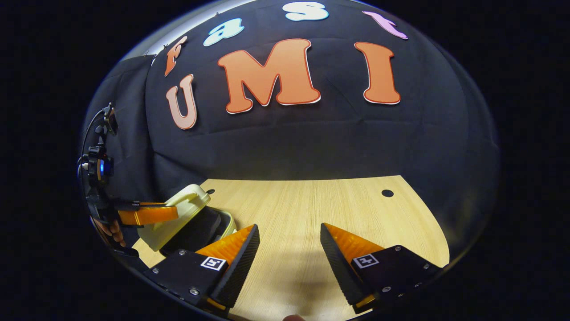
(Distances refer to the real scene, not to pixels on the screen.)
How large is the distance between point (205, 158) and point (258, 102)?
439mm

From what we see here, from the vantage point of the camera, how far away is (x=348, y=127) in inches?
18.10

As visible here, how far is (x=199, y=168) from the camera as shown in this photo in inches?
28.44

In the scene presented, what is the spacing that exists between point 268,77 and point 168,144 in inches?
29.15

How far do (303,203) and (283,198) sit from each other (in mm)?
86

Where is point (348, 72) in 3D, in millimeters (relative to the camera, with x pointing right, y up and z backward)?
(201, 339, -339)

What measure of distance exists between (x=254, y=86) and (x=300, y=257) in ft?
2.018

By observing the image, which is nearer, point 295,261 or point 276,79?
point 295,261

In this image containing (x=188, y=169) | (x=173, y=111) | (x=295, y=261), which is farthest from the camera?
(x=188, y=169)

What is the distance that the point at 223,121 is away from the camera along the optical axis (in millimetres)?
529

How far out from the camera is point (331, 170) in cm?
59.1

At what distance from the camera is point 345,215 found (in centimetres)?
41.7

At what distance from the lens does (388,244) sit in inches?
10.22

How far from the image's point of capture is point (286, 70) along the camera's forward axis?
1.219 ft

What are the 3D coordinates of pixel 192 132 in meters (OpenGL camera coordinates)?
(-0.467, 0.179, -0.585)

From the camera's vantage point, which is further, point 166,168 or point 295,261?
point 166,168

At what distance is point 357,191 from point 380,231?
8.87 inches

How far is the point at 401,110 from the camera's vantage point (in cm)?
36.5

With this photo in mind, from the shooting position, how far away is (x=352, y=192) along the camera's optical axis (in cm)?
51.8

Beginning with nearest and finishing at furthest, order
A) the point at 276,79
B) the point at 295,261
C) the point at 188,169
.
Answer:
the point at 295,261 < the point at 276,79 < the point at 188,169

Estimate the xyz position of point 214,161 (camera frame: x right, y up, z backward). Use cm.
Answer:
(-36.8, 1.8, -66.9)

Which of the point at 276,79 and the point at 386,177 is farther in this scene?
the point at 386,177

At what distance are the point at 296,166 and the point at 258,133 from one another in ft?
0.730
